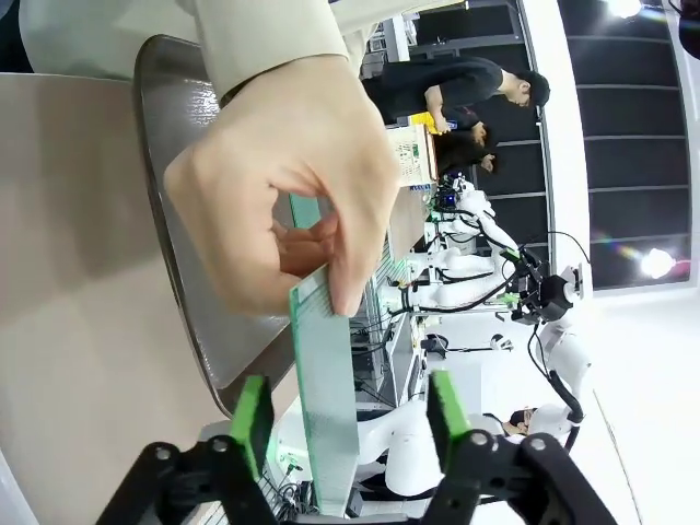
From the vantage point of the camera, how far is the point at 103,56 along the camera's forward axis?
0.343 metres

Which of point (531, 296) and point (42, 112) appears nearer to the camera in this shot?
point (42, 112)

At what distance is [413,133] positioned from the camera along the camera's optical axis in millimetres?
1627

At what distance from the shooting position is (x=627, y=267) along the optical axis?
484.7 cm

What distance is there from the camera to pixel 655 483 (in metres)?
2.174

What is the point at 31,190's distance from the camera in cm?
28.3

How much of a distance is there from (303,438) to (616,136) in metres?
5.626

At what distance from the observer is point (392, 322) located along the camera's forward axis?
2107 millimetres

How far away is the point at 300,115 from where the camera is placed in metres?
0.155

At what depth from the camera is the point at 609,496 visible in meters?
2.269

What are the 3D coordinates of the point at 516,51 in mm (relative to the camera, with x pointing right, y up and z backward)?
(2278, 2955, -4530)

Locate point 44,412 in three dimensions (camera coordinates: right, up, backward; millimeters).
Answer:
(-293, -139, -276)

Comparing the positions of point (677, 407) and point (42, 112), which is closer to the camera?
point (42, 112)

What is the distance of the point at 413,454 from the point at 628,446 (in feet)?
10.488

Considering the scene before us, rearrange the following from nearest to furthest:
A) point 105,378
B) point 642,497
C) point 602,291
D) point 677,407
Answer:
point 105,378
point 642,497
point 677,407
point 602,291

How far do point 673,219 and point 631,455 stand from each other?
380.3 cm

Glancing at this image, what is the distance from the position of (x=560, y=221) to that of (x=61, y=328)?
18.863 feet

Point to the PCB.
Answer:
(326, 417)
